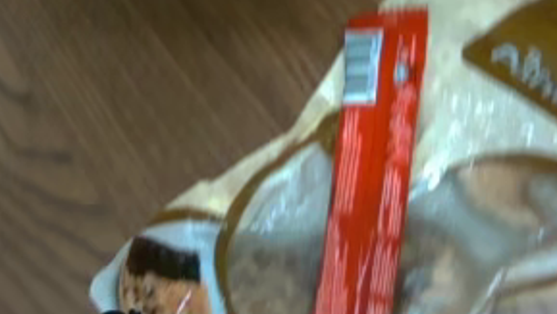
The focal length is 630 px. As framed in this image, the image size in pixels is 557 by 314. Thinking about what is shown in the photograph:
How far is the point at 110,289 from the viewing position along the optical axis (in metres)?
0.236

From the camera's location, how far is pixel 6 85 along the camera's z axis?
0.995ft

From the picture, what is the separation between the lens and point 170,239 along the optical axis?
0.781 feet

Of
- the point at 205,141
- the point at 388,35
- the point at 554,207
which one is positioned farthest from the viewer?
the point at 205,141

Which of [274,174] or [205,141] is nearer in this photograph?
[274,174]

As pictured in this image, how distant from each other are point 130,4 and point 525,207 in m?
0.200

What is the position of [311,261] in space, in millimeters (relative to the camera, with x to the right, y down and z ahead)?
(12, 37, 231)

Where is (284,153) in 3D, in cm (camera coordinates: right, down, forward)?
(0.2, -0.2, 25.1)

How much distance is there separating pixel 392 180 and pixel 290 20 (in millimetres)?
98

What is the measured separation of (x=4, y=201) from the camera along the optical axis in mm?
289

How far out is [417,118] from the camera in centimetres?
23.2

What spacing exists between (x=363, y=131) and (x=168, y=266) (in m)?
0.088

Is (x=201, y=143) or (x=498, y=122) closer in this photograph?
(x=498, y=122)

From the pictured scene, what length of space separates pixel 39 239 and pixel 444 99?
0.608 ft

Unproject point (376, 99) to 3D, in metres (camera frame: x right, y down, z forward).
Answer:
(0.037, -0.022, 0.235)

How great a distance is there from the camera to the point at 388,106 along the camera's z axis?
0.233m

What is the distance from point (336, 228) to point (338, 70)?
0.069 metres

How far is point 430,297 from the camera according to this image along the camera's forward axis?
21.7 centimetres

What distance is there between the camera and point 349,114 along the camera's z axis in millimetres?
237

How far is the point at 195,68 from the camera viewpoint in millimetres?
285

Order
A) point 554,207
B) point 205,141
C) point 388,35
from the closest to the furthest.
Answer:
point 554,207 < point 388,35 < point 205,141

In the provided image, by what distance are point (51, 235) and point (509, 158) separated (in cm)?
19.5
